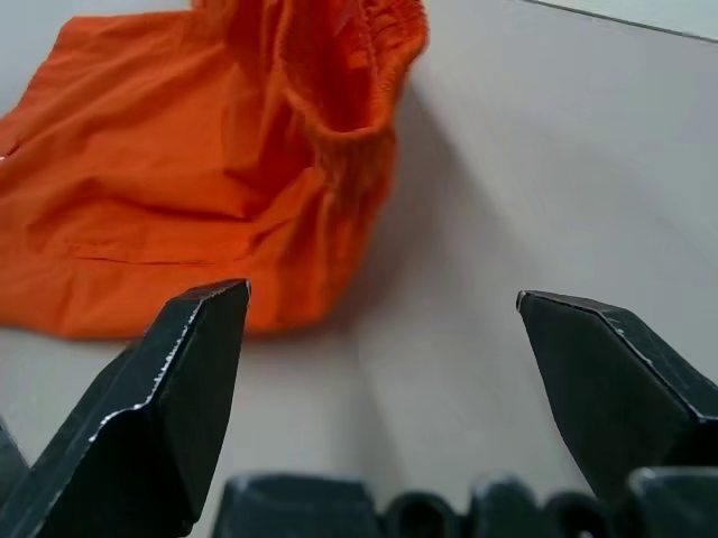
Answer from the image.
From the viewpoint of this photo, the shorts at [224, 169] are 0.210 m away.
Measured from the camera, the farther of the spot at [83, 207] and the spot at [606, 321] is the spot at [83, 207].
Of the spot at [52, 90] and the spot at [244, 187], nearest the camera position is the spot at [244, 187].
The spot at [478, 177] appears at a camera distance of 0.208 m.
The distance of the shorts at [224, 169] from the spot at [52, 90] is about 0.194 m.
The spot at [33, 300] sits 0.204 m from the camera.
The distance between the camera and the spot at [544, 362] comes out to 0.090 m.
